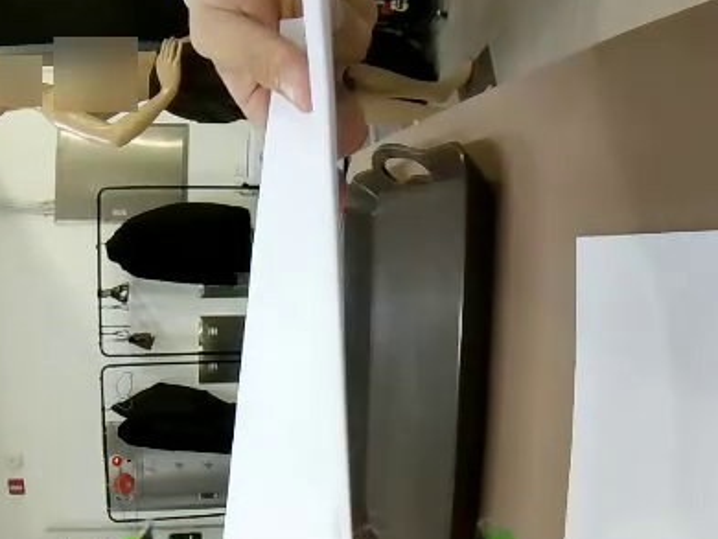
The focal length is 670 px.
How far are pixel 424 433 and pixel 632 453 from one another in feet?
0.865

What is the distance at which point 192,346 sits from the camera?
162.42 inches

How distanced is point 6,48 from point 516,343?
434.5 cm

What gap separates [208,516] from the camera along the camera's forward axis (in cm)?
426.4

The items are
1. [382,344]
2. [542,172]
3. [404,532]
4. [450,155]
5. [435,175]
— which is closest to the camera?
[542,172]

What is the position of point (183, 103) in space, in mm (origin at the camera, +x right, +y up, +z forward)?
(-504, 493, 1867)

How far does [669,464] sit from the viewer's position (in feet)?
0.872

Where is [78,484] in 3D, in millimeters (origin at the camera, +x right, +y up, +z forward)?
(-1855, -1399, 3967)

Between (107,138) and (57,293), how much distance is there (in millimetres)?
2425

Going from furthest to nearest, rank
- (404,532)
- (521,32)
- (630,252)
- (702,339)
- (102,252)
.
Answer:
(102,252)
(521,32)
(404,532)
(630,252)
(702,339)

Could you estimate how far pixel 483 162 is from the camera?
1.489 feet

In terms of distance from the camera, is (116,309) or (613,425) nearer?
(613,425)

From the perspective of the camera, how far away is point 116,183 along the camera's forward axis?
394.0 cm

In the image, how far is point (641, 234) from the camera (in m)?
0.293

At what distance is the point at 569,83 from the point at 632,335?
0.144 meters

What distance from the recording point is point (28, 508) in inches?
151.80

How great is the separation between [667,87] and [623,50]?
0.134ft

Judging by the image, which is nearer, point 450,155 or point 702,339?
point 702,339

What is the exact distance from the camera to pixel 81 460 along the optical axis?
13.014ft

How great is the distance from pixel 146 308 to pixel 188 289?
0.293 m

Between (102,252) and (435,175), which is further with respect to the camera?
(102,252)

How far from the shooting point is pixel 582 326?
33.8 cm

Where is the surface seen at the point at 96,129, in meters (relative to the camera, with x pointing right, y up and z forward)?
(-0.750, 0.421, 1.807)
